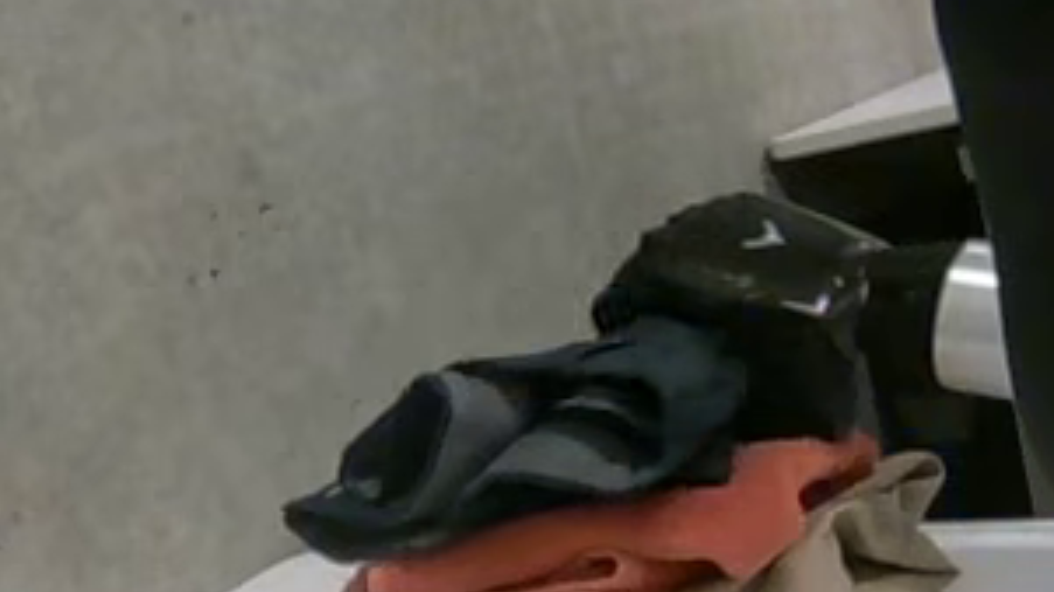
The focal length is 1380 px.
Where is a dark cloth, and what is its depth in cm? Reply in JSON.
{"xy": [621, 415], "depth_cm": 57.1}
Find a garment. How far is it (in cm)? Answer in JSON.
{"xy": [863, 569], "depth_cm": 63.4}
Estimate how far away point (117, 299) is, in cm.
88.6
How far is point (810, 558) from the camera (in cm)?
59.4
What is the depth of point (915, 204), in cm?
189.0
